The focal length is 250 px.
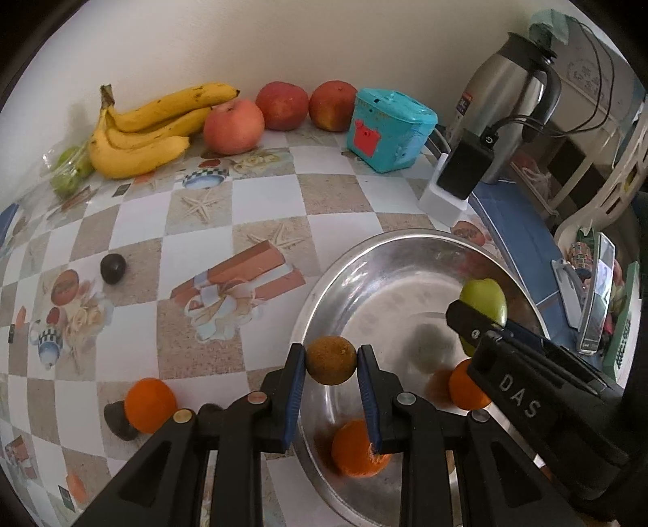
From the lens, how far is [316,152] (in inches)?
10.53

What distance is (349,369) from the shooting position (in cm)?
11.5

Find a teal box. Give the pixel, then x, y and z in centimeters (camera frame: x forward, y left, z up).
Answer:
(391, 130), at (21.4, -6.5, 15.9)

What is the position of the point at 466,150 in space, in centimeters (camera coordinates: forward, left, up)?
(18.1, -12.8, 12.5)

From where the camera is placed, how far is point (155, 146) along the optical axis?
0.656ft

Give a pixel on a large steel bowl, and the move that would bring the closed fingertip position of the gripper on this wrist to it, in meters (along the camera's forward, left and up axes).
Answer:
(389, 260), offset (0.053, -0.046, 0.054)

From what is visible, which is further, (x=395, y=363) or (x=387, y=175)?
(x=387, y=175)

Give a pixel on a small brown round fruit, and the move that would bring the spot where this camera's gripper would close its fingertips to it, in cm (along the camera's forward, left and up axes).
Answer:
[331, 359], offset (-1.9, -0.2, 0.1)

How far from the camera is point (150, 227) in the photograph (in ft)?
0.606

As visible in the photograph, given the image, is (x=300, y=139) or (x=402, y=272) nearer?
(x=402, y=272)

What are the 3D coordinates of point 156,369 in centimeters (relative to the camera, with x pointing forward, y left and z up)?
(13.7, 12.0, -5.9)

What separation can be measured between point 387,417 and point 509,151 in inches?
16.68

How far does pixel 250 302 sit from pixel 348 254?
77mm

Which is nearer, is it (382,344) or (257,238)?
(382,344)

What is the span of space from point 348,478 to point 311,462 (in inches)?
1.33

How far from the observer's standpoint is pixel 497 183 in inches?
13.05

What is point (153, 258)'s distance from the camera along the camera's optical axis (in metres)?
0.173

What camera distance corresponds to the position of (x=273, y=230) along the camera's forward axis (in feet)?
0.664

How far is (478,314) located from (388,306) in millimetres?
74

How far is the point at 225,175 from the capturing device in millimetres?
226
